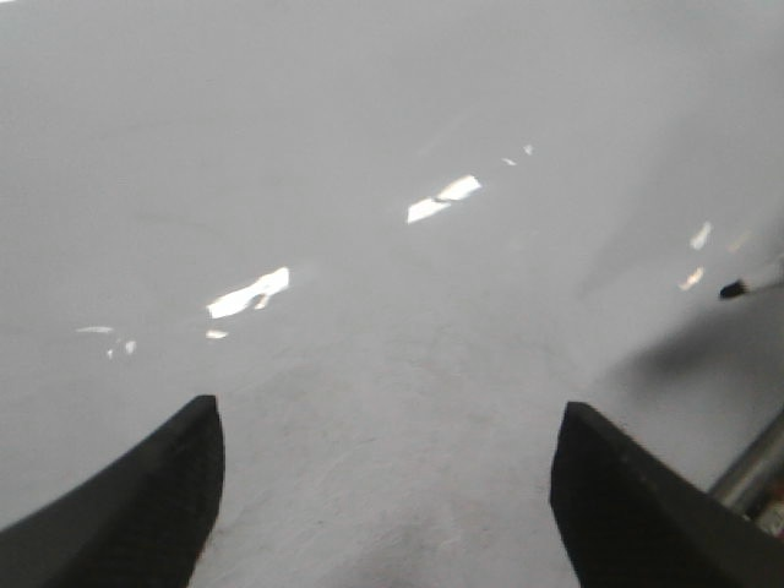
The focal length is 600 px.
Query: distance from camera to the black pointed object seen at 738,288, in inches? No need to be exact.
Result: 10 in.
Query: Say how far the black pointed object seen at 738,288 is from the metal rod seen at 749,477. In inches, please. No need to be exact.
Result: That's roughly 4 in.
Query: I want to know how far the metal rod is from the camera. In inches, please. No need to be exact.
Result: Close to 11 in.
